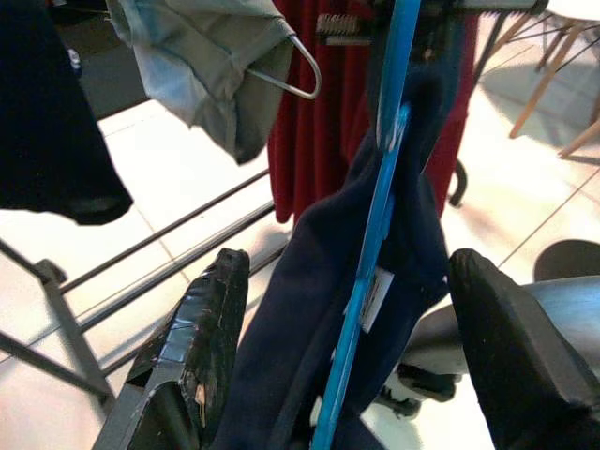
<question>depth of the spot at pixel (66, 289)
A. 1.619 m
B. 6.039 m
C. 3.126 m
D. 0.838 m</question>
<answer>D. 0.838 m</answer>
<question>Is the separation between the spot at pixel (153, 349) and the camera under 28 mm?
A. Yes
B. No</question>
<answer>B. No</answer>
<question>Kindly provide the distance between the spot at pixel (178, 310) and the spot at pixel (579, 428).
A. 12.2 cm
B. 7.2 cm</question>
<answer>B. 7.2 cm</answer>
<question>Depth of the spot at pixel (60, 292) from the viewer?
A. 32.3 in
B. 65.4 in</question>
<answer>A. 32.3 in</answer>
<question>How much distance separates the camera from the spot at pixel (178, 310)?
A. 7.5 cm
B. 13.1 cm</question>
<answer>A. 7.5 cm</answer>
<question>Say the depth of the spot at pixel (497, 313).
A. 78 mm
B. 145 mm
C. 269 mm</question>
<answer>A. 78 mm</answer>
